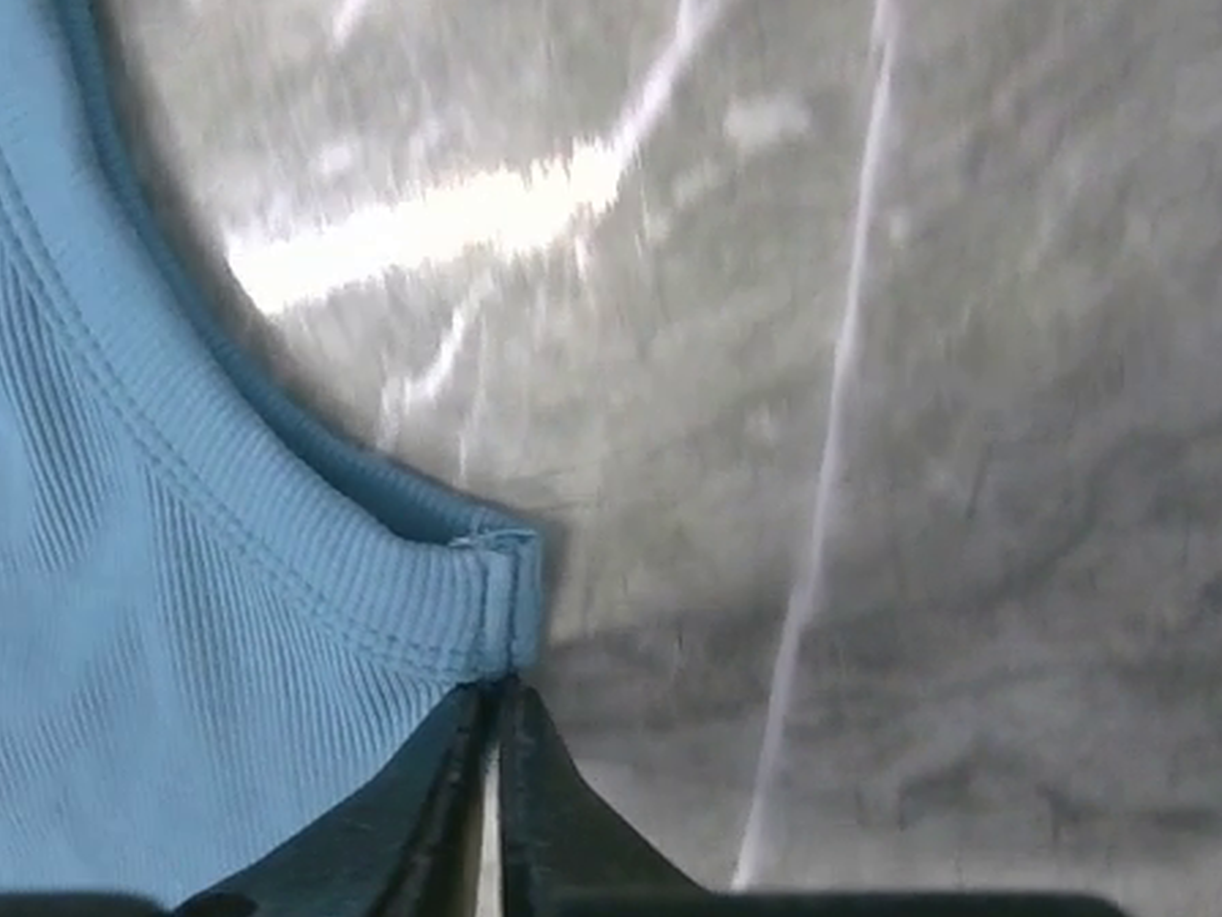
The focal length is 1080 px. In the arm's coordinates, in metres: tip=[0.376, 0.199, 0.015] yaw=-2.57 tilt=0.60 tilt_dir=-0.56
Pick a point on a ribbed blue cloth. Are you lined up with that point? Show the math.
Ribbed blue cloth: at (20, 599)
Spot straight below the gripper: (495, 705)
Gap right in the image: about -0.081 m
Gap up in the image: about 0.008 m
Image right, in the arm's axes = (cos(yaw), sin(yaw)) = (cos(-2.57), sin(-2.57)) = (-0.841, -0.541)
Image up, in the arm's axes = (-sin(yaw), cos(yaw)) = (0.541, -0.841)
Move = gap right * image right + gap up * image up = -0.081 * (-0.841, -0.541) + 0.008 * (0.541, -0.841) = (0.072, 0.037) m
Goal = tip + move = (0.376, 0.199) + (0.072, 0.037) = (0.448, 0.236) m
Distance to move = sqrt(0.072^2 + 0.037^2) = 0.081 m
Lined up (within 0.02 m)? 0.081 >= 0.02, so no
